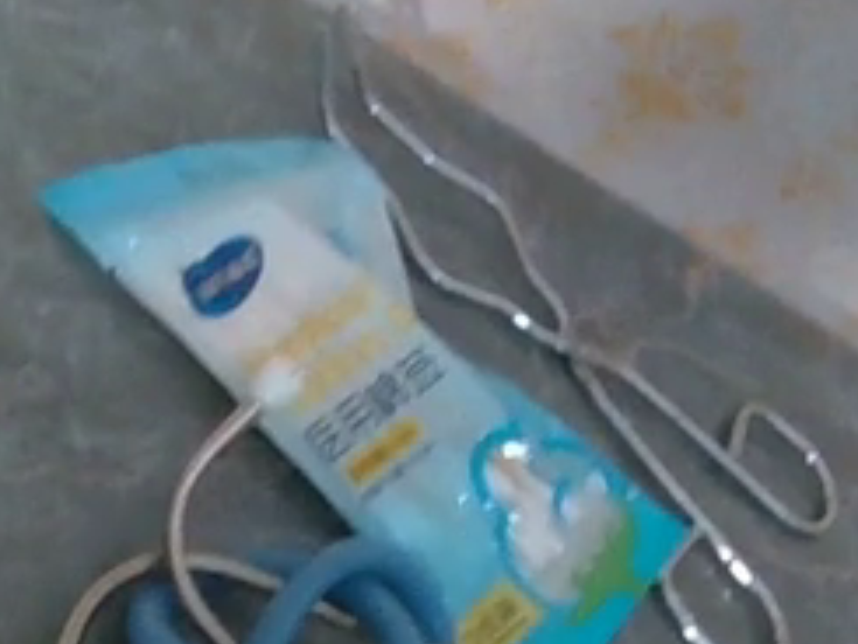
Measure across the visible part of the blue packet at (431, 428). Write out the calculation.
Actual size ≈ 16.7 cm
Opposite edges: (171, 150), (618, 628)
Size in pixels = √((618 - 171)² + (628 - 150)²) = 654 px
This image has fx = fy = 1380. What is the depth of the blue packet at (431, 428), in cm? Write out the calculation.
Distance = focal length · actual size / size in pixels = 1380 · 16.7 / 654 = 35.2 cm
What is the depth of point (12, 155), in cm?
34.0
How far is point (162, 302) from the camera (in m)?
0.327
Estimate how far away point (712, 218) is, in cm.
52.3
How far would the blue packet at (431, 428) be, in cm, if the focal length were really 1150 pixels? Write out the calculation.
Distance = focal length · actual size / size in pixels = 1150 · 16.7 / 654 = 29.4 cm
